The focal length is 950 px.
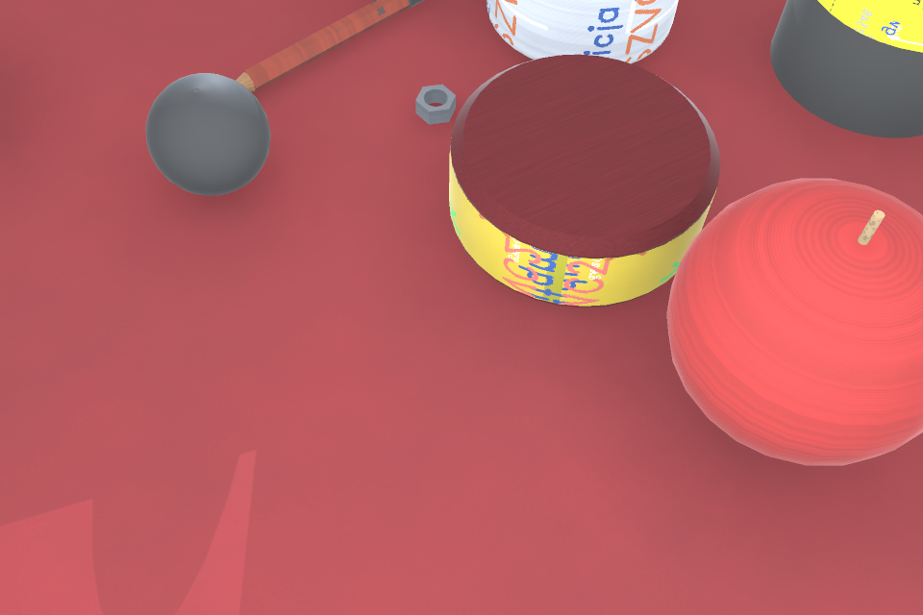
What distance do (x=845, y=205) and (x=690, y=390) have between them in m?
0.062

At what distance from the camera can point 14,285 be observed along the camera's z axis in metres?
0.303

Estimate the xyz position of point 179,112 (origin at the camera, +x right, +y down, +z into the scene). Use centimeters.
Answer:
(-8.8, -6.0, 29.5)

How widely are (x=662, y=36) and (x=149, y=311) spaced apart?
21.4 centimetres

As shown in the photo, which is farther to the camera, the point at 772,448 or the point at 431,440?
the point at 431,440

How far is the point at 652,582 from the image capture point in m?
0.255

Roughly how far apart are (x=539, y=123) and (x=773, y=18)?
5.63 inches

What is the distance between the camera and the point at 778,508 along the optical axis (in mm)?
267

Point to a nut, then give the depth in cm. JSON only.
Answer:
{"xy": [436, 96], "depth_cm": 34.9}

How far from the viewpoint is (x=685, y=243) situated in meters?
0.291

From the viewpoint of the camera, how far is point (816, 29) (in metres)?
0.333

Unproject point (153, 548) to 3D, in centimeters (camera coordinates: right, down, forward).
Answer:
(-8.3, 6.5, 25.7)

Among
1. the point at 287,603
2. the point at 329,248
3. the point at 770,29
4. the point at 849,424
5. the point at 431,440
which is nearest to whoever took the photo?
the point at 849,424

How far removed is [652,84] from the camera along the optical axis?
1.017ft

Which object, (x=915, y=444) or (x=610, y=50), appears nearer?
(x=915, y=444)

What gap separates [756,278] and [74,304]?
8.11 inches

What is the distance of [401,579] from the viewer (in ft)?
0.833

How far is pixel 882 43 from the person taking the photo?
0.317m
